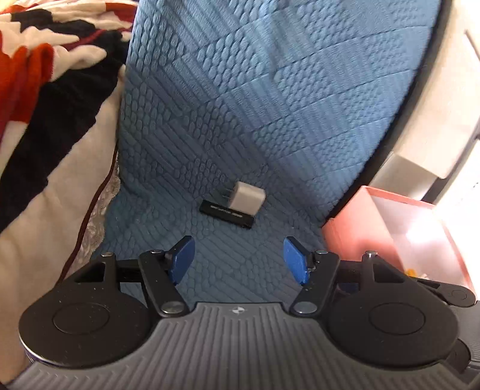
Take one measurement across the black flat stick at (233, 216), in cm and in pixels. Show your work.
Actual size: about 8.0 cm
Edges: (200, 205), (253, 223)
Apparent size = sqrt((253 - 200)^2 + (223 - 205)^2) = 56 px
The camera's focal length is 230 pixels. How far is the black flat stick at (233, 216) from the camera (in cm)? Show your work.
Depth = focal length * actual size / apparent size = 230 * 8.0 / 56 = 32.9 cm
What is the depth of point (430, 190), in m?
0.460
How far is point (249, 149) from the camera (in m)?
0.283
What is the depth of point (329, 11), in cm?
16.8
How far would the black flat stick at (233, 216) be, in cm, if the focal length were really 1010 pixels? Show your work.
Depth = focal length * actual size / apparent size = 1010 * 8.0 / 56 = 144.3 cm
